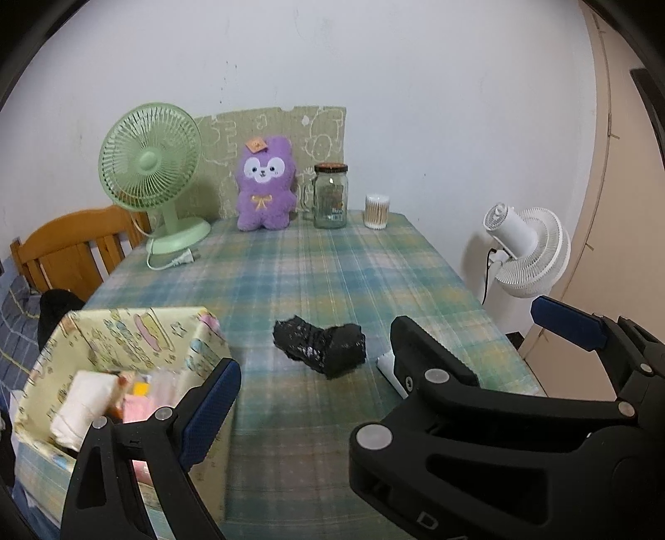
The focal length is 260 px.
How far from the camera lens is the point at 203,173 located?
1.771 feet

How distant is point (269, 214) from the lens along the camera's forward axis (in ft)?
1.718

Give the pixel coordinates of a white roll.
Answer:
[80,404]

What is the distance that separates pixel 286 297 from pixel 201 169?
45.2cm

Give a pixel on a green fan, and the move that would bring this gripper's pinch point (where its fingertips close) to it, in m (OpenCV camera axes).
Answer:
(151, 165), offset (-0.325, -0.257, 0.196)

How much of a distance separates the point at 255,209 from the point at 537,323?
20.78 inches

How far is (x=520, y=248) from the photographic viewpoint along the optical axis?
559 millimetres

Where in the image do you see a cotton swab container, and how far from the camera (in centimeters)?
(376, 211), 54.3 centimeters

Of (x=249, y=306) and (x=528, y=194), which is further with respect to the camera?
(x=528, y=194)

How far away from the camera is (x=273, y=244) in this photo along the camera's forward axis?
19.28 inches

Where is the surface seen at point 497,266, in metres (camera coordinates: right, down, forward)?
(0.471, -0.072, 0.633)

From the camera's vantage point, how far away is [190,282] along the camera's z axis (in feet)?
1.257

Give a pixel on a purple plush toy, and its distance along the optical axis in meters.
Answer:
[264, 185], 0.497 meters

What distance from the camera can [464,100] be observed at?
1.598 feet

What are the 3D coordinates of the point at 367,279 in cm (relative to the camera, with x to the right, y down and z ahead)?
(5.0, -1.8, 39.8)

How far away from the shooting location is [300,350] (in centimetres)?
25.5

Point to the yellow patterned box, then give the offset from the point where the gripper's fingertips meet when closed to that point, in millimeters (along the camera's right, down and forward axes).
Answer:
(124, 332), offset (-200, 5, 49)

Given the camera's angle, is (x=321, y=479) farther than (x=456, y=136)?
No

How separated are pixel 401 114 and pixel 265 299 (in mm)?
551

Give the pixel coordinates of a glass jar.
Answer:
(331, 195)

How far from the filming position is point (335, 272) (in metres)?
0.412

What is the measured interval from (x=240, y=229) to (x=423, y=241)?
1.331ft
